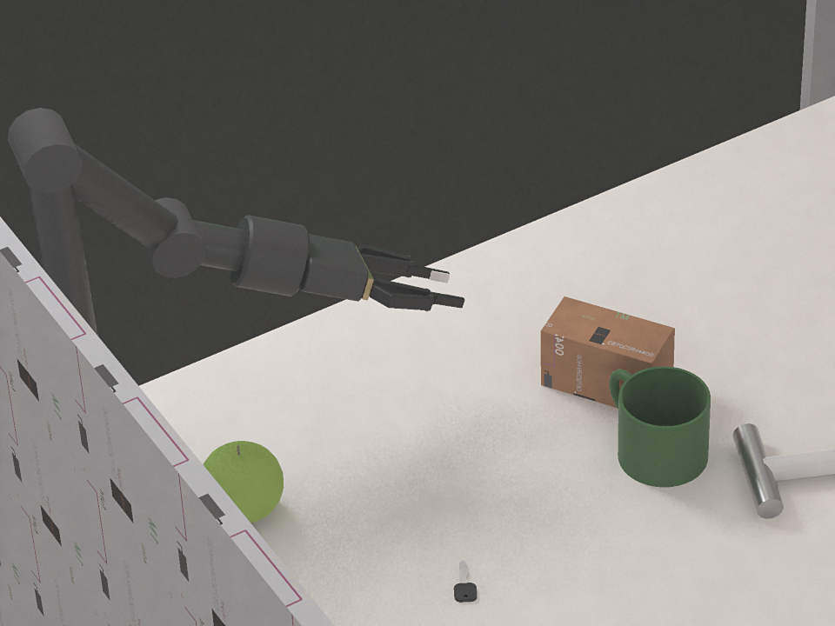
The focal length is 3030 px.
Operator: Of the hammer located at <775, 469> and the spot at pixel <202, 207>, which is a longer way from the camera? Answer in a sentence.
Robot: Comparing the hammer located at <775, 469> with the spot at pixel <202, 207>, the object at greater depth is the spot at pixel <202, 207>.
Operator: Of the mug located at <662, 424> and the spot at pixel <76, 491>, which is a longer way from the camera? Answer in a sentence.
Robot: Comparing the mug located at <662, 424> with the spot at pixel <76, 491>, the object at greater depth is the mug located at <662, 424>.
Operator: Of the key located at <464, 587> and the spot at pixel <412, 245>, which is a longer way from the camera? Answer in a sentence.
Robot: Comparing the key located at <464, 587> with the spot at pixel <412, 245>, the object at greater depth is the spot at pixel <412, 245>.
Operator: Depth estimate for the box located at <598, 349>, please. Answer in m. Answer in a sentence.
Robot: The estimated depth of the box located at <598, 349> from the camera is 3.07 meters.
Operator: What distance separates the spot at pixel <649, 453> from the key located at <464, 587>? Answer in m. Answer in a sentence.
Robot: The distance separating the spot at pixel <649, 453> and the key located at <464, 587> is roughly 0.23 meters.
Operator: Camera distance of the spot at pixel <68, 180>? Answer in m. Answer in a sentence.
Robot: The camera is separated from the spot at pixel <68, 180> by 2.75 meters.
Operator: What's the depth of the spot at pixel <173, 255> in this frame? Answer in m. Answer in a sentence.
Robot: In this image, the depth of the spot at pixel <173, 255> is roughly 2.93 meters.
Operator: Work out how far the spot at pixel <649, 453> is from the camera's viewpoint. Answer in m. Answer in a sentence.
Robot: Relative to the camera, the spot at pixel <649, 453> sits at a depth of 3.00 meters.
